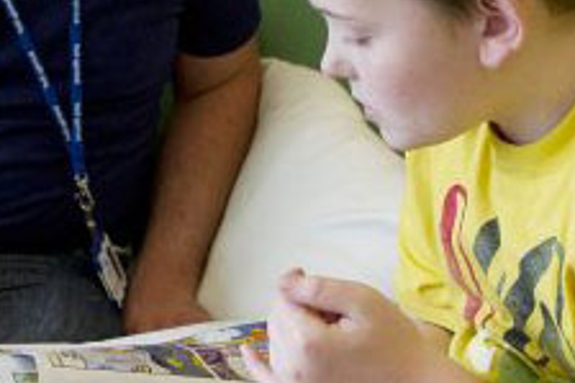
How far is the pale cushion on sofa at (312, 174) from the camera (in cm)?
142.3
